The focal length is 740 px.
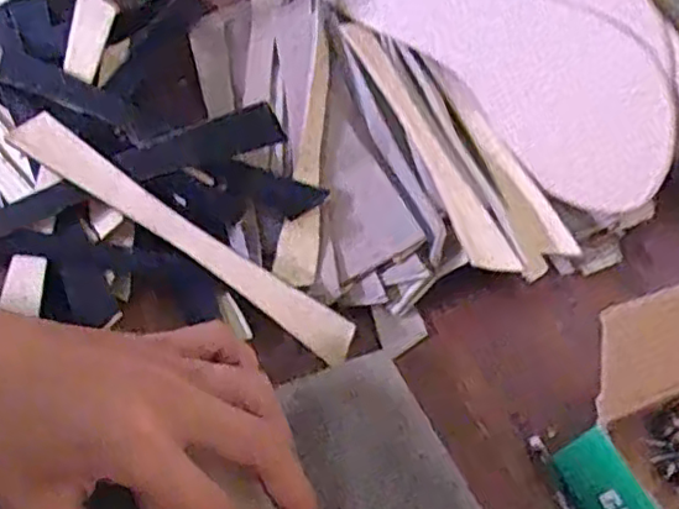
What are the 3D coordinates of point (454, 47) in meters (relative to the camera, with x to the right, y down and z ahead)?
(0.062, -0.116, 0.451)

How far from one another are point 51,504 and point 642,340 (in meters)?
0.235

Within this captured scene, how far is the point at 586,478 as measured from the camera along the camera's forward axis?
328mm

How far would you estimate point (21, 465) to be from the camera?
0.796ft

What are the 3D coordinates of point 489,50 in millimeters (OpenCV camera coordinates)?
(78, -111, 439)

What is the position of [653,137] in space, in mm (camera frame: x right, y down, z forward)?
(140, -52, 376)

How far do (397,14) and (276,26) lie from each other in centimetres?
7.1

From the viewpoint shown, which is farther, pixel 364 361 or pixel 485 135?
pixel 485 135

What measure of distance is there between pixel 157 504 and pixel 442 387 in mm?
159

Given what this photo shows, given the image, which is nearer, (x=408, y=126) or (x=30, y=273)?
(x=30, y=273)

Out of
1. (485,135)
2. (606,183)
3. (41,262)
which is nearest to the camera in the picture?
(41,262)

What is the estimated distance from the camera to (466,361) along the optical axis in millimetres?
370

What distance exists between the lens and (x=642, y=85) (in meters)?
0.382

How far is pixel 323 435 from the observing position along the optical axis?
315 mm

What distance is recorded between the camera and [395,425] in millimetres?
328

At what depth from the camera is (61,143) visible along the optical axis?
0.337 meters

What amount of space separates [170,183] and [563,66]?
208mm

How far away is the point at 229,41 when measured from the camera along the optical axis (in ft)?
1.511

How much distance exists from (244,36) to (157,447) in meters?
0.293

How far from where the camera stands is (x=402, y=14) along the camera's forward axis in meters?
0.460

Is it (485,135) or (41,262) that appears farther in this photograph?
(485,135)

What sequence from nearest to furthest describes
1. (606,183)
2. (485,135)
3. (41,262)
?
(41,262)
(606,183)
(485,135)

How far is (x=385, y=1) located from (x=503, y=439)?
0.263 metres
